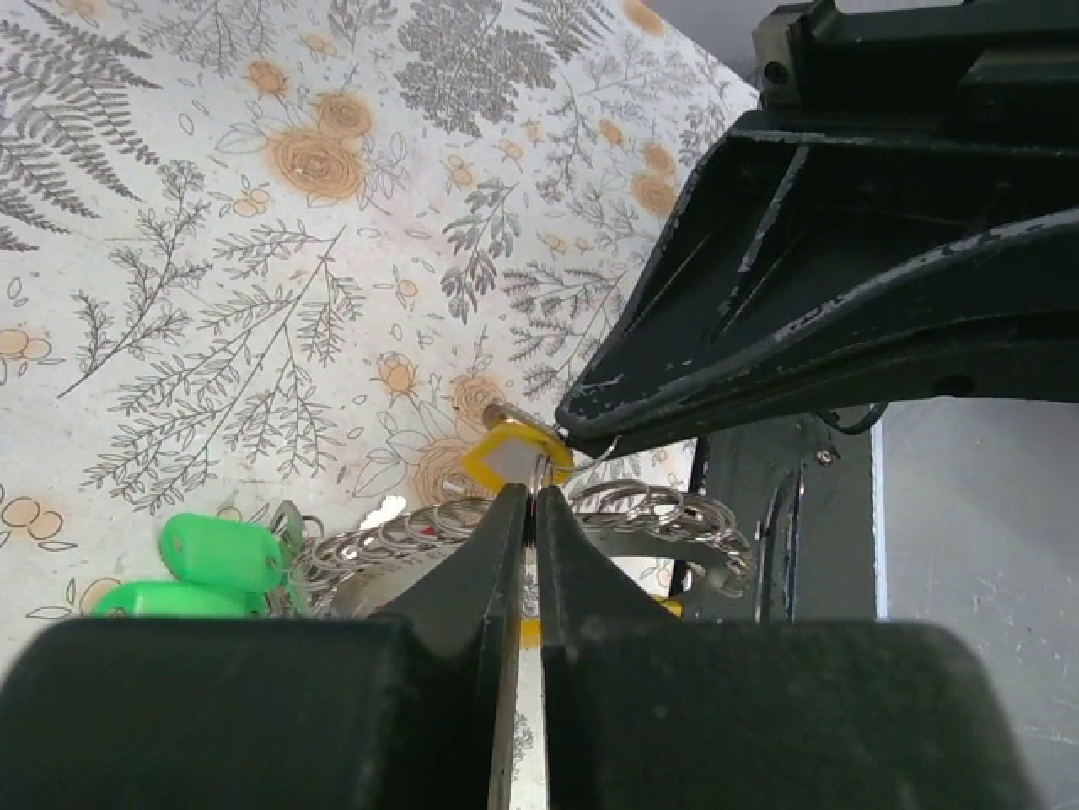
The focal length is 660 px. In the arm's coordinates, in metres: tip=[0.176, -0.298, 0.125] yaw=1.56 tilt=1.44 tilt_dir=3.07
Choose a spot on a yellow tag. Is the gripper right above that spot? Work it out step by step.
Yellow tag: pixel (503, 459)
Going straight down, the gripper lands at: (390, 613)
Gap right in the image ~ -0.003 m
Gap up in the image ~ 0.012 m
Image right, in the arm's axes = (cos(yaw), sin(yaw)) = (cos(1.56), sin(1.56)) = (0.011, 1.000)
Image up, in the arm's axes = (-sin(yaw), cos(yaw)) = (-1.000, 0.011)
Move = gap right * image right + gap up * image up = -0.003 * (0.011, 1.000) + 0.012 * (-1.000, 0.011) = (-0.012, -0.003) m
Goal = tip + move = (0.176, -0.298) + (-0.012, -0.003) = (0.164, -0.301) m
Distance to move = sqrt((-0.012)**2 + (-0.003)**2) = 0.012 m
Lined up (within 0.02 m)? 0.012 < 0.02, so yes
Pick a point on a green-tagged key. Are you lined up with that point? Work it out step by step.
Green-tagged key: pixel (204, 549)
Going straight down, the gripper lands at: (390, 613)
Gap right in the image ~ -0.065 m
Gap up in the image ~ 0.011 m
Image right, in the arm's axes = (cos(yaw), sin(yaw)) = (cos(1.56), sin(1.56)) = (0.011, 1.000)
Image up, in the arm's axes = (-sin(yaw), cos(yaw)) = (-1.000, 0.011)
Move = gap right * image right + gap up * image up = -0.065 * (0.011, 1.000) + 0.011 * (-1.000, 0.011) = (-0.012, -0.065) m
Goal = tip + move = (0.176, -0.298) + (-0.012, -0.065) = (0.164, -0.363) m
Distance to move = sqrt((-0.012)**2 + (-0.065)**2) = 0.066 m
Lined up (within 0.02 m)? 0.066 >= 0.02, so no
